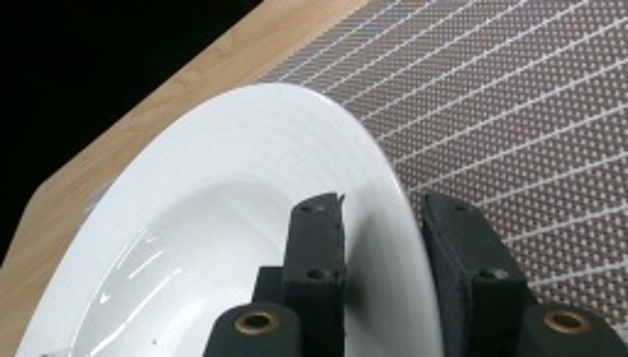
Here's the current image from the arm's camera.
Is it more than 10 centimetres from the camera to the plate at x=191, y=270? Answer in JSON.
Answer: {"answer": true}
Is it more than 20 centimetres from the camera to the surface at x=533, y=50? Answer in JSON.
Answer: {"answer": false}
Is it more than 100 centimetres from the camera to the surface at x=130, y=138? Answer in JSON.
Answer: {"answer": false}
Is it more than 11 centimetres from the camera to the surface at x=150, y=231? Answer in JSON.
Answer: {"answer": true}
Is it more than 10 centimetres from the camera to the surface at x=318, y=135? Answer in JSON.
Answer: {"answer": true}
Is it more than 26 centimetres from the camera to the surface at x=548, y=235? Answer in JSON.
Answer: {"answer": false}
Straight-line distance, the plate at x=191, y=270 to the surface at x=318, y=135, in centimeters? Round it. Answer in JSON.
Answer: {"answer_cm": 10}
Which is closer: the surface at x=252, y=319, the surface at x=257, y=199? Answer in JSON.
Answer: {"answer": "surface at x=252, y=319"}
